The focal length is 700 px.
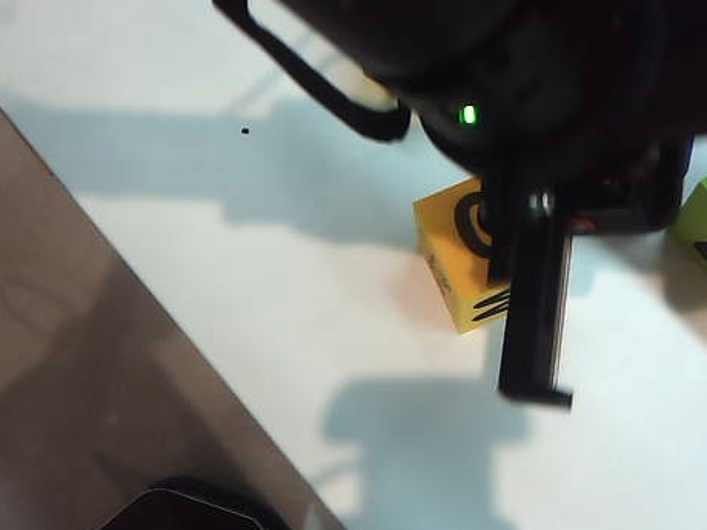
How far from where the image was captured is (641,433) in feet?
0.97

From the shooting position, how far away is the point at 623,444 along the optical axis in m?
0.30

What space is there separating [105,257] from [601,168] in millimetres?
1184

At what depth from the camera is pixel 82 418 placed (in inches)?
45.87

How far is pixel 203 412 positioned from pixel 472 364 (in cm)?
89.1

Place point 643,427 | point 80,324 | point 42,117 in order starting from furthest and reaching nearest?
point 80,324 → point 42,117 → point 643,427

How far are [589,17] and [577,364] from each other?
209mm

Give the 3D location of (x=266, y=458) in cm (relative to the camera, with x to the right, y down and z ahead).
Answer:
(-13.6, 30.4, 109.5)

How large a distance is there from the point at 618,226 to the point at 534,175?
0.04 m

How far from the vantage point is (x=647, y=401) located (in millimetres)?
301

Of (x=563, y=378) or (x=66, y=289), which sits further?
(x=66, y=289)

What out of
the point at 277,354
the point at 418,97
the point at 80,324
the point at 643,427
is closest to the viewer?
the point at 418,97

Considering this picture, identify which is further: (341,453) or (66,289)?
(66,289)

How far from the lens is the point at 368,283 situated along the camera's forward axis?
0.34 metres

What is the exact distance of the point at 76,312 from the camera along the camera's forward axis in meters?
1.23

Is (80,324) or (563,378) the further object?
(80,324)

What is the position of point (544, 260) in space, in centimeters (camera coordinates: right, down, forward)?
(5.1, -0.1, 18.4)

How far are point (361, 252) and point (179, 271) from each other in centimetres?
9.2

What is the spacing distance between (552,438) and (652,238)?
0.11 metres

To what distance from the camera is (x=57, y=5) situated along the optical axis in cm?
42.4

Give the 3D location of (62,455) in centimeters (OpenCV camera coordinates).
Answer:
(-46.8, 30.8, 115.0)

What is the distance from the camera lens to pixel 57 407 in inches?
46.36

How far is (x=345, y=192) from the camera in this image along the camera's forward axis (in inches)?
14.07
